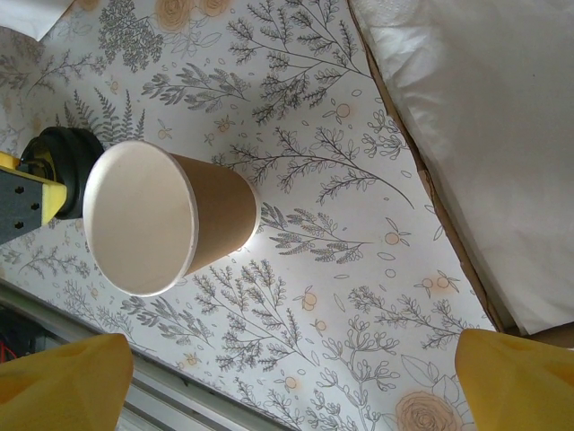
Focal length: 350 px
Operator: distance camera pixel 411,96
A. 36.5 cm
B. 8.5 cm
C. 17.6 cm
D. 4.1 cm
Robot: C.
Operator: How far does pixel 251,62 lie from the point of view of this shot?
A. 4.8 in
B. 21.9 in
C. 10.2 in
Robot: C.
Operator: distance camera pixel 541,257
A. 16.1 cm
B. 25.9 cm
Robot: A.
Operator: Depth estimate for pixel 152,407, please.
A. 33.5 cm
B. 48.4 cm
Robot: A.
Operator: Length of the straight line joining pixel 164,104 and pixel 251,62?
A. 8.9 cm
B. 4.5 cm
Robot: A.
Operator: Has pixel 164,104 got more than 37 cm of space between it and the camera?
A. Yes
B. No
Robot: B.
